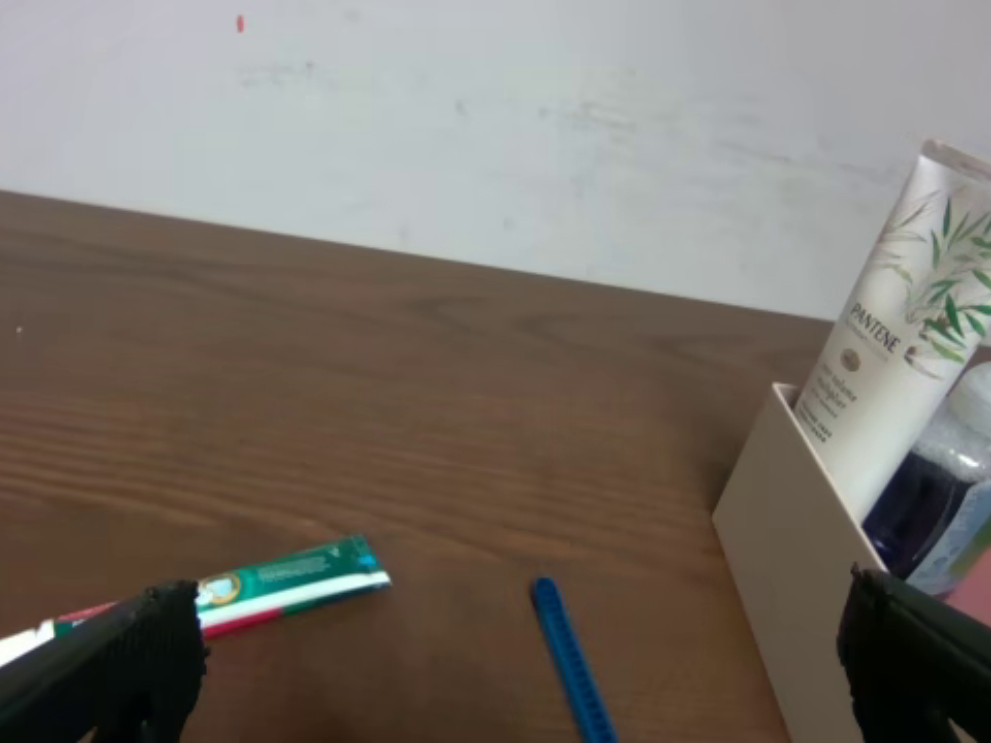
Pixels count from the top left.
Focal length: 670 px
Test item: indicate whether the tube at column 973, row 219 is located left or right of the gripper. right
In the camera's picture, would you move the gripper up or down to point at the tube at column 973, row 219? up
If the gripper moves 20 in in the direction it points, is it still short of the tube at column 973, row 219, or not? No.
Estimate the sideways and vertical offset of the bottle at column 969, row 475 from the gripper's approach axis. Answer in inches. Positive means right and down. (+7.6, +3.5)
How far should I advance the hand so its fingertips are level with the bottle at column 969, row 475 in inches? 6.4
